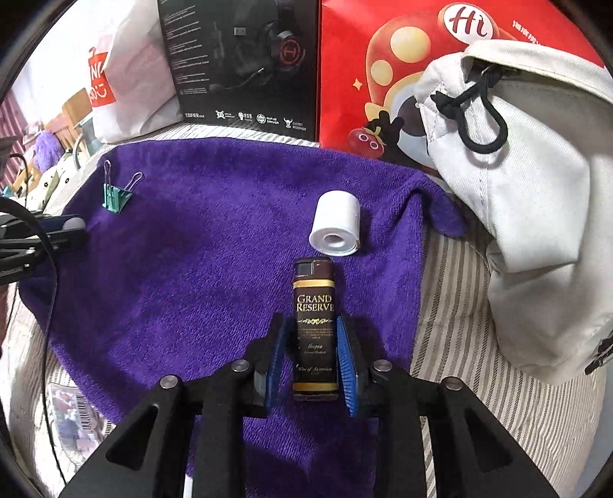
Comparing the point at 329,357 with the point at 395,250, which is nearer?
the point at 329,357

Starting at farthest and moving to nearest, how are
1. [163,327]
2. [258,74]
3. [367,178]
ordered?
1. [258,74]
2. [367,178]
3. [163,327]

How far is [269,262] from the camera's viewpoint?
14.7 cm

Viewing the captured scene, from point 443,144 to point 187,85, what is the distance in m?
0.30

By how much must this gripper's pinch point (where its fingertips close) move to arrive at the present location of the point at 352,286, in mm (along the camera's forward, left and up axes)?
(9, -23, 21)

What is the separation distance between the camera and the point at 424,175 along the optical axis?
133 millimetres

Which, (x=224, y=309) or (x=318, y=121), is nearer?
(x=224, y=309)

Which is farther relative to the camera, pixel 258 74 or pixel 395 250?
pixel 258 74

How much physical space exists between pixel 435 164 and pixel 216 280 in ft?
0.48

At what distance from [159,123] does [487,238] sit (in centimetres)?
42.7

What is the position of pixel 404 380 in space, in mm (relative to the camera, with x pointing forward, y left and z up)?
(67, -31, -40)

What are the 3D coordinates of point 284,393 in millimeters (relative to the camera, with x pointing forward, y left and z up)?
(108, 14, -69)

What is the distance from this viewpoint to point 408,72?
11.1 cm

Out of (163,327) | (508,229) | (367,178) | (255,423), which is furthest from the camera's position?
(367,178)

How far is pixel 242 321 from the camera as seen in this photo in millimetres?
128

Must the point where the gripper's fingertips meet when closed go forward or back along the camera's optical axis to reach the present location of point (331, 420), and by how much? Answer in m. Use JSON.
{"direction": "back", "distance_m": 0.029}

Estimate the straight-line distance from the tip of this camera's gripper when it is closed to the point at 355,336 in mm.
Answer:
40

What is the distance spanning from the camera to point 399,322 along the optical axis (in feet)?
0.33

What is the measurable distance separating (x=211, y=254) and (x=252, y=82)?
0.18 meters

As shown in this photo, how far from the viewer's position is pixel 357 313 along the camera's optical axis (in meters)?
0.13

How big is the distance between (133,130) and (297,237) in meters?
0.33

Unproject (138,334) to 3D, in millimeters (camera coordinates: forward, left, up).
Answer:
(120, 115, -49)

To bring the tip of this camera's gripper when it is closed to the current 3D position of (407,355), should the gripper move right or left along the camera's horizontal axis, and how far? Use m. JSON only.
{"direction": "right", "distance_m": 0.040}

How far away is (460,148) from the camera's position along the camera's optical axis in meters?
0.09

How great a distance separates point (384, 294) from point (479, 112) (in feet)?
0.35

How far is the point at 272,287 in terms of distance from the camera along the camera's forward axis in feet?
0.46

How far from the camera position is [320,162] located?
0.16 metres
